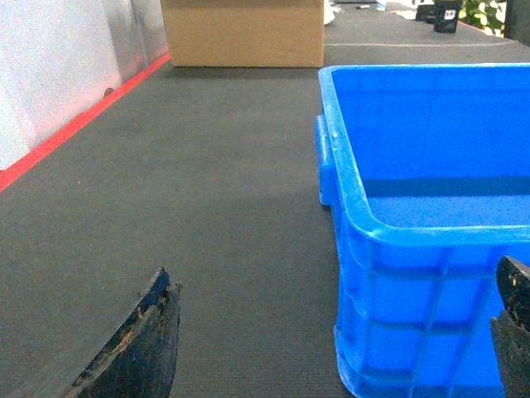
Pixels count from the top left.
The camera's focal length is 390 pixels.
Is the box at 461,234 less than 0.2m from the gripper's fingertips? Yep.
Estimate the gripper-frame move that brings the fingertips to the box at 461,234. Right 0.076m, down 0.051m, forward 0.085m.
